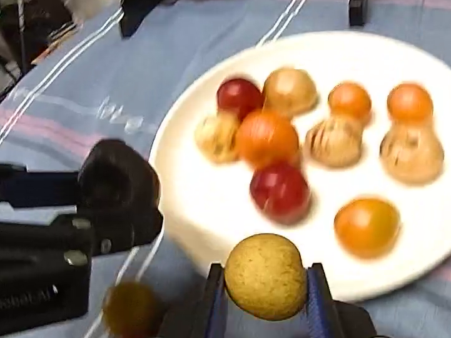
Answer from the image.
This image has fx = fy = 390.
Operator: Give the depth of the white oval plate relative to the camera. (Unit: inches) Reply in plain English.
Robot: 10.9 in from the camera.
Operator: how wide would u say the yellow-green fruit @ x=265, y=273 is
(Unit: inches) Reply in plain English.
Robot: Roughly 0.9 in.
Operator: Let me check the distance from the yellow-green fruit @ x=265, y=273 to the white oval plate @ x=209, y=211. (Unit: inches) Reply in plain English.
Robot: Around 6.9 in, point to point.
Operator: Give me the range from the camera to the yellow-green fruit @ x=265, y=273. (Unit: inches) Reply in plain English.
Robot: Approximately 4.2 in.
